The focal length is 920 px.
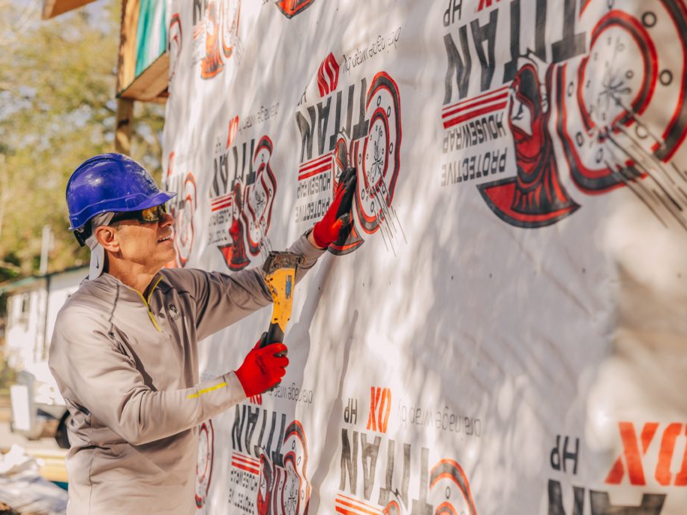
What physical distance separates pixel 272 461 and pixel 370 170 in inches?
59.4

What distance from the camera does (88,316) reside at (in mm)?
3270

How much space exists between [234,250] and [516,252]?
269cm

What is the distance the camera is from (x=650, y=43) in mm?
2140

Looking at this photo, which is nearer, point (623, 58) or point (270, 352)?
point (623, 58)

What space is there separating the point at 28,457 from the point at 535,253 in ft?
24.5

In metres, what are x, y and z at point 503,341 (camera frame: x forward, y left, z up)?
(2.55, -0.44, -0.23)

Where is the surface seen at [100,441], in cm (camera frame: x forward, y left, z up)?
(339, 90, -68)

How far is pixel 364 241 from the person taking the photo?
11.5 feet

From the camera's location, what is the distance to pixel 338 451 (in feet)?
11.7

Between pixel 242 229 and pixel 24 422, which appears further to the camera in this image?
pixel 24 422

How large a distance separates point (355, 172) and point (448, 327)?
3.23 ft

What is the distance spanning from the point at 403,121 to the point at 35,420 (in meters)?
11.2

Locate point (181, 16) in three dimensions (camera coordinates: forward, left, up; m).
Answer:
(6.49, 1.14, 1.70)

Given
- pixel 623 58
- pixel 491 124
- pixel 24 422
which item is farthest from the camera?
pixel 24 422

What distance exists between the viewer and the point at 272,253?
3830 millimetres

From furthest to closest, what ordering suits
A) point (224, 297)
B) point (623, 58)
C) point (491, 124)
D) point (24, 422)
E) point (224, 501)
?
point (24, 422), point (224, 501), point (224, 297), point (491, 124), point (623, 58)

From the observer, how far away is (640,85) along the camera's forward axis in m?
2.15

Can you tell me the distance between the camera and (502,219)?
103 inches

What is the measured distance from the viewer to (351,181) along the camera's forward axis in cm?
362

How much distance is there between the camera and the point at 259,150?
4666 millimetres

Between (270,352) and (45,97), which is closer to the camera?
(270,352)

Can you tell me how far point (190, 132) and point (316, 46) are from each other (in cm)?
217
